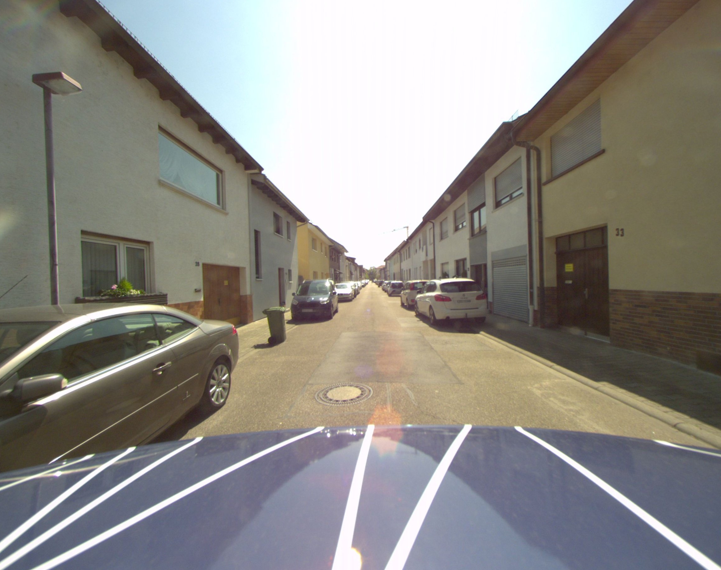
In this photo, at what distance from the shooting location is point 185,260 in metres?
7.64

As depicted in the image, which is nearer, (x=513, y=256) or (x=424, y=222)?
(x=513, y=256)

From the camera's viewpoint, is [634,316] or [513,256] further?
[513,256]

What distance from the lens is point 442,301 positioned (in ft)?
29.3

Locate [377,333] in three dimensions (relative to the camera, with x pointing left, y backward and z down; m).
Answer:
(-0.54, -9.00, 1.52)

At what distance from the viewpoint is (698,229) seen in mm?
4037

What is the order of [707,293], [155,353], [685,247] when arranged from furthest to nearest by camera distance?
1. [685,247]
2. [707,293]
3. [155,353]

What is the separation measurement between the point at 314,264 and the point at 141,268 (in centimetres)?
1697

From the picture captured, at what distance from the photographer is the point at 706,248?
3.94 metres

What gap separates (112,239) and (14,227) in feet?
4.84

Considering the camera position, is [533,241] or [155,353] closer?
[155,353]

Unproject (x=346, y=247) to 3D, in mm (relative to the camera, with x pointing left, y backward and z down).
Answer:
(2107, -45232, -5865)

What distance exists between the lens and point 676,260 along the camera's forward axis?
172 inches

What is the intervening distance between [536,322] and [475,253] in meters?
5.23

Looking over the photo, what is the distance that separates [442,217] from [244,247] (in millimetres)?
13063

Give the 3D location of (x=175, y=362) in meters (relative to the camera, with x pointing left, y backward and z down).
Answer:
(1.85, -2.97, 0.78)

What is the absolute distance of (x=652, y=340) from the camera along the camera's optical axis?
15.8 feet

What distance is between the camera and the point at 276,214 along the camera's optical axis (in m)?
15.0

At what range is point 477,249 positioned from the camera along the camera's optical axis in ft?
41.5

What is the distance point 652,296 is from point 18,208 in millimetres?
9904

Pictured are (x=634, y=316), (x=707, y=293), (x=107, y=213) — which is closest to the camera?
(x=707, y=293)

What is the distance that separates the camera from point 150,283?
6466 mm

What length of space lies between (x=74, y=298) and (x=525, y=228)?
422 inches
